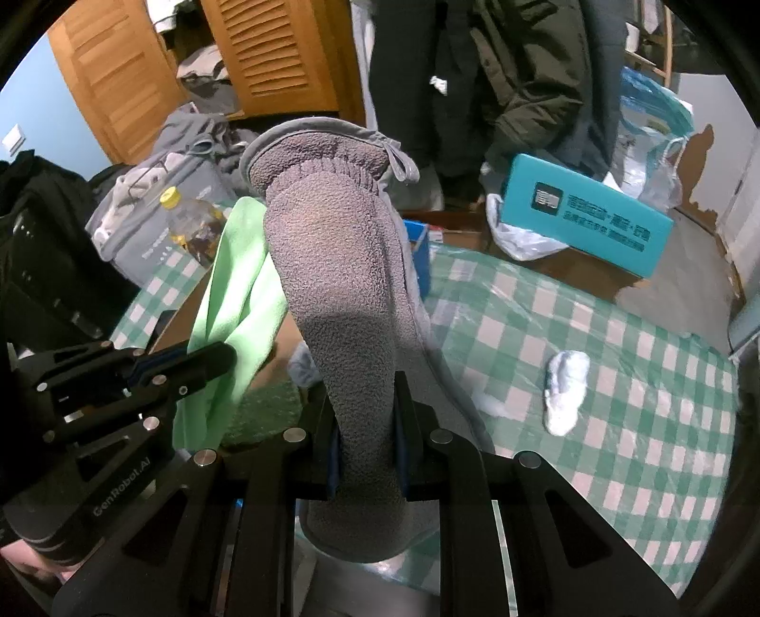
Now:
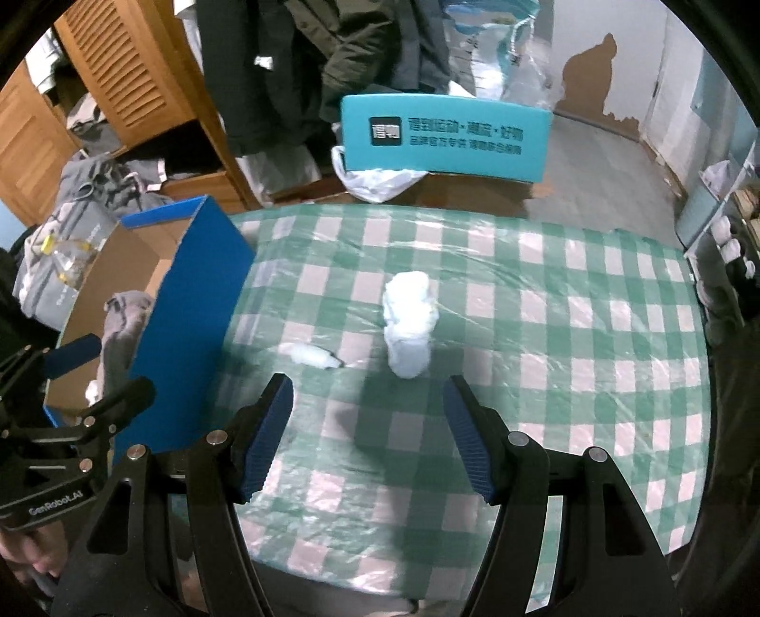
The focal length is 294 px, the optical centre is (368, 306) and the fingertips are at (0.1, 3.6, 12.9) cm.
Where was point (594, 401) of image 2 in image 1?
[656, 473]
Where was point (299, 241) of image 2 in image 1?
[480, 291]
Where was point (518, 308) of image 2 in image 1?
[628, 393]
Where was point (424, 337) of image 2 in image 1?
[577, 407]
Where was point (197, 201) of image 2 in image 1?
[420, 227]
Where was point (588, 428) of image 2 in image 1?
[648, 492]
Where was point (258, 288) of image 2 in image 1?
[438, 325]
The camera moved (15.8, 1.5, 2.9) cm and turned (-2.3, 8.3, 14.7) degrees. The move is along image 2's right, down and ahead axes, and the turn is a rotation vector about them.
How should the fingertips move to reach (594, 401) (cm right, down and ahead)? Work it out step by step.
In image 1: (656, 473)
Lens distortion: too large to triangulate
Depth: about 21.8 cm
Right of the camera: about 22.8 cm
Down from the camera: about 9.5 cm
From the fingertips = (right, down, depth) - fingertips = (22.8, 9.5, 21.8) - (0.1, 3.6, 12.9) = (22.7, 5.9, 8.9) cm
Would the fingertips close on that exact spot? no
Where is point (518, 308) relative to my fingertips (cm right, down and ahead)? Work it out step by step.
In image 1: (628, 393)
Lens distortion: too large to triangulate
Depth: about 27.4 cm
Right of the camera: about 15.5 cm
Down from the camera: about 0.2 cm
From the fingertips = (right, down, depth) - fingertips = (15.5, 0.2, 27.4) - (0.1, 3.6, 12.9) = (15.4, -3.4, 14.5) cm
Would the fingertips close on that exact spot? no
